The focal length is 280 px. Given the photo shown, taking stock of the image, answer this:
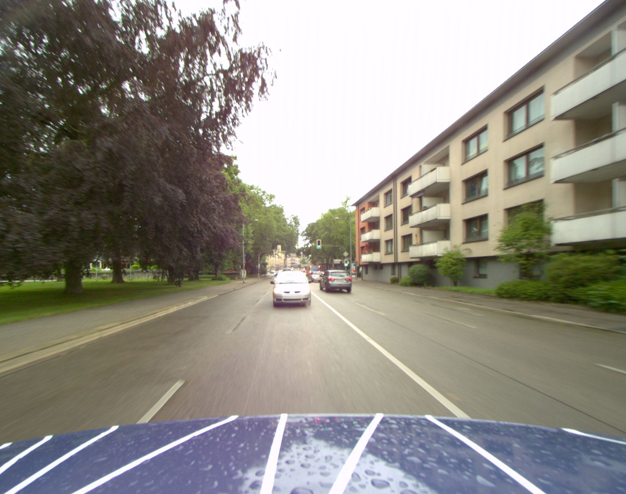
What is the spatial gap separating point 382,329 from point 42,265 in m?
10.7

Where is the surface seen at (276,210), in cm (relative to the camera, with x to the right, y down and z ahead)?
(-974, -923, 7359)

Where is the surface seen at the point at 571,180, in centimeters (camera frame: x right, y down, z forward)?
(1082, -270, 1348)

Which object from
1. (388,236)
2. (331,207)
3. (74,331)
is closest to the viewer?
(74,331)

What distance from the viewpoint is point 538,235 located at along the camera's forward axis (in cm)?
1386

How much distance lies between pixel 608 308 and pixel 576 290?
4.61ft

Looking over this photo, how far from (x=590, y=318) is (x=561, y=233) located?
180 inches

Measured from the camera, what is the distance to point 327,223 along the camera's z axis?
216ft

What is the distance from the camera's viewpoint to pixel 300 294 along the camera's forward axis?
484 inches

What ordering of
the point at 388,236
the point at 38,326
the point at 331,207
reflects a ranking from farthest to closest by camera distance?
the point at 331,207 > the point at 388,236 > the point at 38,326

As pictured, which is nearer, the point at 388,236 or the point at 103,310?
the point at 103,310

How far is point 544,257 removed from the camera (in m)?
13.6

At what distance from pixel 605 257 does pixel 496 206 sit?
6.10 metres

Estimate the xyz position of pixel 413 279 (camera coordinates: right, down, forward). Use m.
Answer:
(8.41, 2.85, 24.88)

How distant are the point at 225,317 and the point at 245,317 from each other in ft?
2.59

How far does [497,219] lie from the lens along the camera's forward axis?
18.1 m

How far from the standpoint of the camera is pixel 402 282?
27.5 meters

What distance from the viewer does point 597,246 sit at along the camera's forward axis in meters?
12.9

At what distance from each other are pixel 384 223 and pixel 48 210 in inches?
1226

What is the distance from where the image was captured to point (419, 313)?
1098 centimetres

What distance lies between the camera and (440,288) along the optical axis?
21.8 metres

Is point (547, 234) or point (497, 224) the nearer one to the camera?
point (547, 234)
